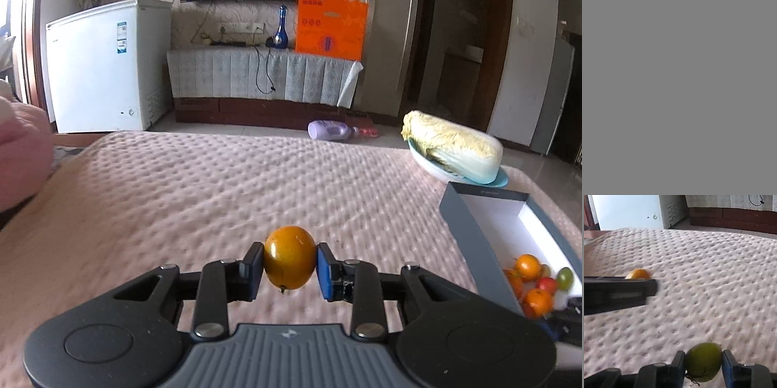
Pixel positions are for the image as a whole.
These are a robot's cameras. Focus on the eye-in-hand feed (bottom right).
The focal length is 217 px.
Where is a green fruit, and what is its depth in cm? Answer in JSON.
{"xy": [703, 362], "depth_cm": 12.3}
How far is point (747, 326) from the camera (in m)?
0.263
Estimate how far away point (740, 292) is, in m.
0.318
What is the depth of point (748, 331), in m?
0.257
